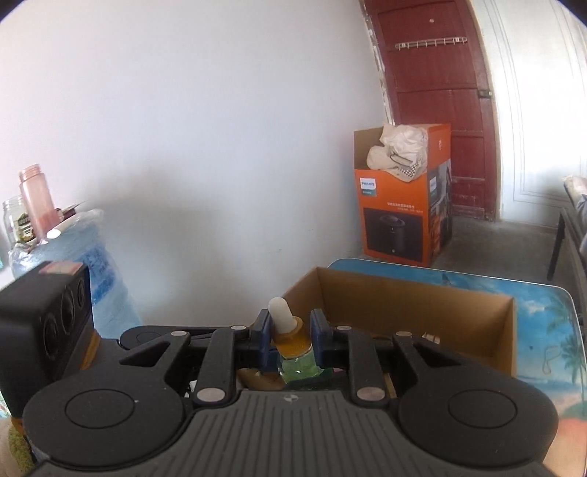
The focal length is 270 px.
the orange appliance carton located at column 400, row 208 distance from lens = 1255 millimetres.
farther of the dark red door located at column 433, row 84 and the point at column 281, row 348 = The dark red door located at column 433, row 84.
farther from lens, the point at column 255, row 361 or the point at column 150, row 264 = The point at column 150, row 264.
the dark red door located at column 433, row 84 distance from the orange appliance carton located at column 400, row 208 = 1023 millimetres.
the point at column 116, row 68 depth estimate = 569 millimetres.
